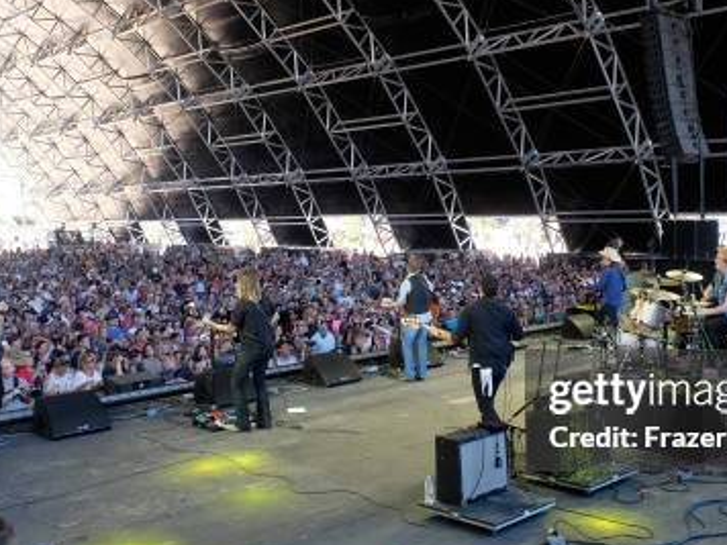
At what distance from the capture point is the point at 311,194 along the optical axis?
106ft

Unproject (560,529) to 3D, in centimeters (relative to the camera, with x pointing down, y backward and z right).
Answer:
(188, -564, 144)

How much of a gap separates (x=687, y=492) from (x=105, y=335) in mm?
9820

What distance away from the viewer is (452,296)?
18606mm

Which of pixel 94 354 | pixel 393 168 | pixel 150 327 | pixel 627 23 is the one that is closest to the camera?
pixel 94 354

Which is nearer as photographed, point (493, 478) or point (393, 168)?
point (493, 478)

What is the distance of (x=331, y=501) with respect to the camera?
641 cm

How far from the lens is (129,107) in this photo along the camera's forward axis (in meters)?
36.5

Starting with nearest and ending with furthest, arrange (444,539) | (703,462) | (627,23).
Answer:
(444,539), (703,462), (627,23)

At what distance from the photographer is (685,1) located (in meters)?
17.3

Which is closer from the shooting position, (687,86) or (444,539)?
(444,539)

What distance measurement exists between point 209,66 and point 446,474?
88.4 ft

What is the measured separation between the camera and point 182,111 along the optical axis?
3430 cm

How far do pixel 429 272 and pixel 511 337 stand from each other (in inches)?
576

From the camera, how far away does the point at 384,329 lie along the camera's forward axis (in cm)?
1436

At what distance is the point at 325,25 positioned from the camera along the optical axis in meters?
25.4

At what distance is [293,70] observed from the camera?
92.4 ft

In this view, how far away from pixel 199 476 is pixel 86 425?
7.43 ft

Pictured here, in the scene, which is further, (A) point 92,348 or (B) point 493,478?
(A) point 92,348

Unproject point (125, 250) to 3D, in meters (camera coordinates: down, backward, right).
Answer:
(-0.98, -35.04, -10.35)

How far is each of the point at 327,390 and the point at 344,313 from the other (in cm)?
448

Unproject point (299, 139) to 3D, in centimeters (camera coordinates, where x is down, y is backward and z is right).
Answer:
(-517, -3076, -247)

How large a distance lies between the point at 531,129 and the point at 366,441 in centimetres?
1792
